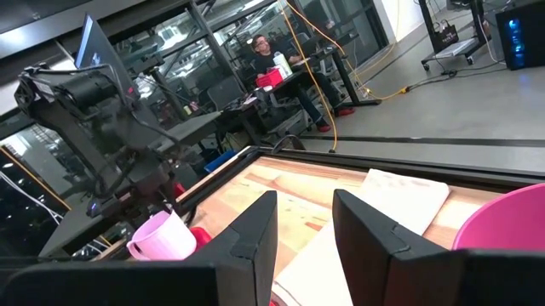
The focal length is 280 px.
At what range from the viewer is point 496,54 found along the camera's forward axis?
8.870 ft

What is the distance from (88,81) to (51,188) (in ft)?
11.863

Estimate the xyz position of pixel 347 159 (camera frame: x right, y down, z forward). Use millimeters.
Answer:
(131, 10, 523)

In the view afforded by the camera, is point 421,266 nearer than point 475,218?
Yes

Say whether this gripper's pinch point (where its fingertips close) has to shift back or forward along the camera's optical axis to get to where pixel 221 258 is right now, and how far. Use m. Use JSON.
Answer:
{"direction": "back", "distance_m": 0.052}

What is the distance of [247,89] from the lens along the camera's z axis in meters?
3.553

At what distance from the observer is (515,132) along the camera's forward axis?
1722mm

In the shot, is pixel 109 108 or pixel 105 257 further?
pixel 105 257

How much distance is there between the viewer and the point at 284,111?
3719mm

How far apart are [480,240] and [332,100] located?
3448 mm

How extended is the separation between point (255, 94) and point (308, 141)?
101.1 centimetres

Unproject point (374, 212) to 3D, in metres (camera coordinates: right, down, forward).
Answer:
(0.029, 0.017, 0.082)

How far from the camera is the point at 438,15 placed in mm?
3478

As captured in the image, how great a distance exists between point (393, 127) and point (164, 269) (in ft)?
9.319

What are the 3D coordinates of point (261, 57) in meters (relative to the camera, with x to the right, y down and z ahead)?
(-0.197, -1.143, 3.254)

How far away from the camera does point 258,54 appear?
3.241 meters

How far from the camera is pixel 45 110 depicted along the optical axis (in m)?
0.533

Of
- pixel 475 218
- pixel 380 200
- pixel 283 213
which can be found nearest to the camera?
pixel 475 218

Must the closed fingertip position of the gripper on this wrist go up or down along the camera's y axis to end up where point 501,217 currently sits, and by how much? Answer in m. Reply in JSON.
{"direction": "down", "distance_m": 0.030}

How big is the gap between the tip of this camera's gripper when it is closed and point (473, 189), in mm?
312

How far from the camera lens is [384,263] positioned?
0.062 meters

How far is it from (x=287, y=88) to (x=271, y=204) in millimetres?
3250

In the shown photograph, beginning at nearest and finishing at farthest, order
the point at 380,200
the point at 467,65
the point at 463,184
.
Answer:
the point at 463,184, the point at 380,200, the point at 467,65

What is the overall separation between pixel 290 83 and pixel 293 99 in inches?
12.72

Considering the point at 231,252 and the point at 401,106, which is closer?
the point at 231,252

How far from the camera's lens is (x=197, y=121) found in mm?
1303

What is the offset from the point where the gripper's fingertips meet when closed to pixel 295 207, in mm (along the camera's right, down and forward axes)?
(22, 77, 383)
